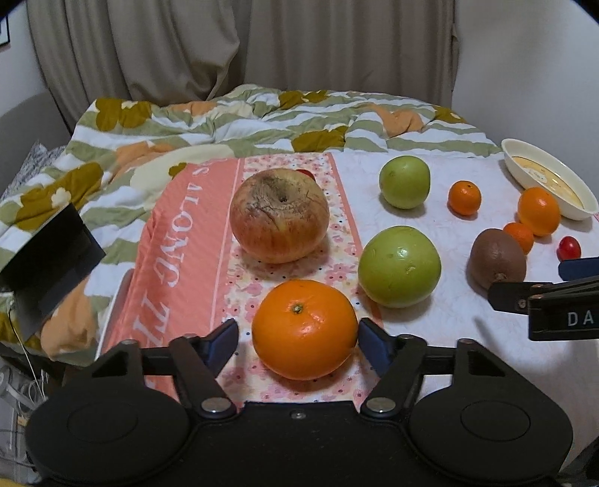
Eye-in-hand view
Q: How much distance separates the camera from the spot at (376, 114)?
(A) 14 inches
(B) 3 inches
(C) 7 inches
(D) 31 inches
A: (D) 31 inches
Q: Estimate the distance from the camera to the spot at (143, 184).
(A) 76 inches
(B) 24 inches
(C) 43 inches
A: (B) 24 inches
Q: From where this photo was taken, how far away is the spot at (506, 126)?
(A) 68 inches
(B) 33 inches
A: (B) 33 inches
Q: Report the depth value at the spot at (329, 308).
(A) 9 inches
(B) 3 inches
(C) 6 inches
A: (C) 6 inches
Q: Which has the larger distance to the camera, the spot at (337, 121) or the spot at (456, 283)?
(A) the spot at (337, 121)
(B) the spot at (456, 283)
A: (A) the spot at (337, 121)
